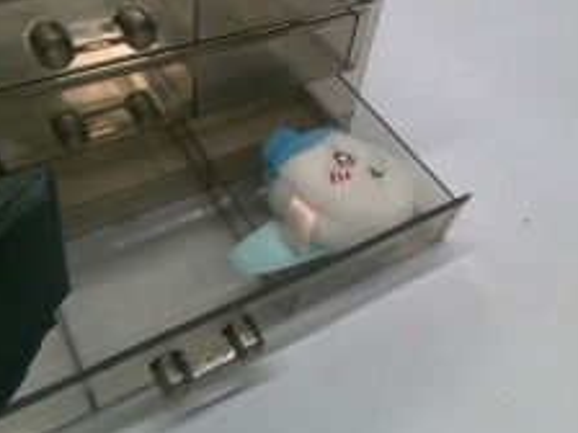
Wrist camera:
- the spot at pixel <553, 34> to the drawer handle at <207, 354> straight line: 30.9 centimetres
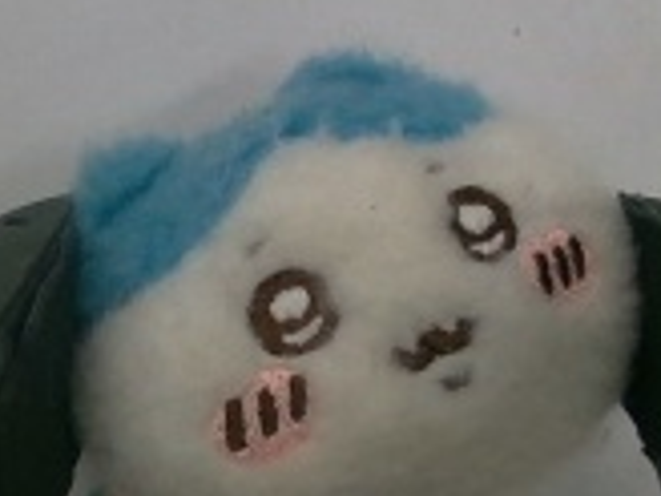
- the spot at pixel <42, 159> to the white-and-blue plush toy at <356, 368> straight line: 6.3 centimetres
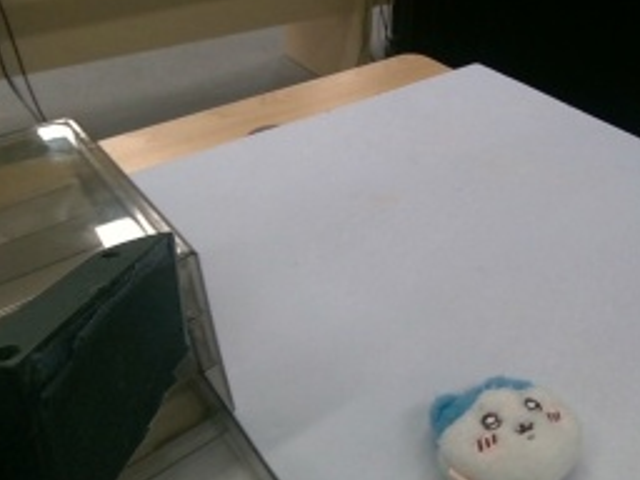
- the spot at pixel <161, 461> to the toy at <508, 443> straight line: 14.7 centimetres
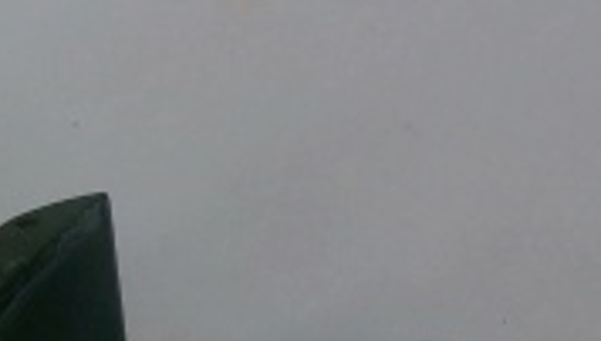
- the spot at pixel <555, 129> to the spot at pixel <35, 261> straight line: 22.3 centimetres
